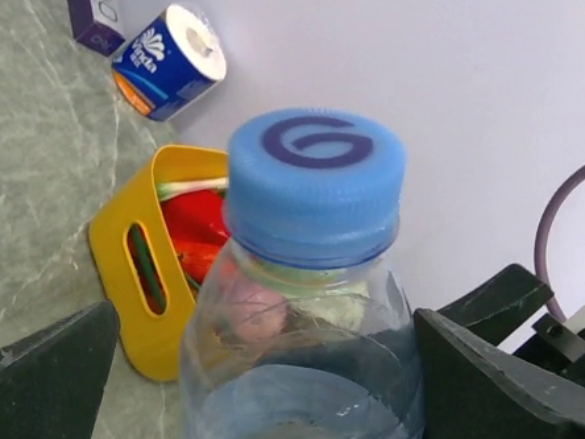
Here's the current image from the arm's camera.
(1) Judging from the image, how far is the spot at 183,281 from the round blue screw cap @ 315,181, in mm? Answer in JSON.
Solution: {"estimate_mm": 338}
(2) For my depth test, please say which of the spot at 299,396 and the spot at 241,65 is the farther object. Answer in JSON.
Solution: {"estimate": "spot at 241,65"}
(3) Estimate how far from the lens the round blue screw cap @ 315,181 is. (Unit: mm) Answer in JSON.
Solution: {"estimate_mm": 83}
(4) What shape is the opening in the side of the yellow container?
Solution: It is an elongated oval with rounded ends.
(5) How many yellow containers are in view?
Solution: Just one.
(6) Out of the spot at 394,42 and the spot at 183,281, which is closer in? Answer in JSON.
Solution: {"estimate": "spot at 183,281"}
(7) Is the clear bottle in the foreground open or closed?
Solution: The bottle is closed.
